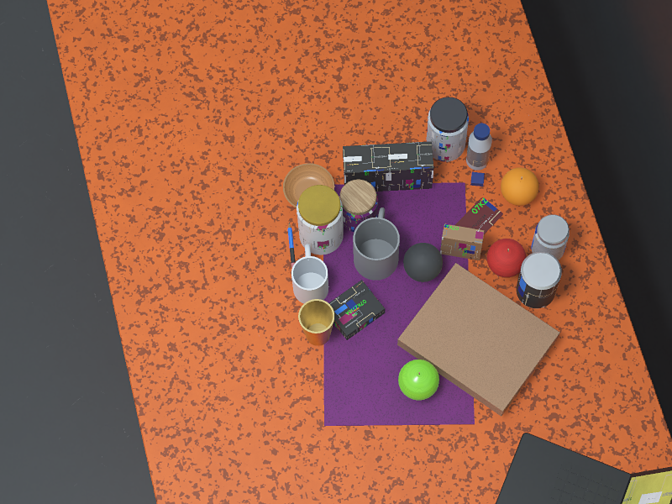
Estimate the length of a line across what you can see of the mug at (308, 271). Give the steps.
True size ≈ 10.2 cm
Edges: (305, 245), (312, 299)
Apparent size = √((312 - 305)² + (299 - 245)²) = 54 px
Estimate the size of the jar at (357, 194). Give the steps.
True size ≈ 8.0 cm
Edges: (356, 179), (361, 222)
Apparent size = √((361 - 356)² + (222 - 179)²) = 43 px
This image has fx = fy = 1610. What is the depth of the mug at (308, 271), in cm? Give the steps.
Depth = focal length · true size / apparent size = 1610 · 10.2 / 54 = 304.1 cm
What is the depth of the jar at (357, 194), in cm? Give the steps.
Depth = focal length · true size / apparent size = 1610 · 8.0 / 43 = 299.5 cm
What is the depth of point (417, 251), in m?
2.983
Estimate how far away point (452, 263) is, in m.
3.049
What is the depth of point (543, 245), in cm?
297.4
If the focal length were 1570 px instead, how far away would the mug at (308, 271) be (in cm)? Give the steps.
Depth = focal length · true size / apparent size = 1570 · 10.2 / 54 = 296.6 cm
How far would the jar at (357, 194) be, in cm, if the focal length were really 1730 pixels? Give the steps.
Depth = focal length · true size / apparent size = 1730 · 8.0 / 43 = 321.9 cm
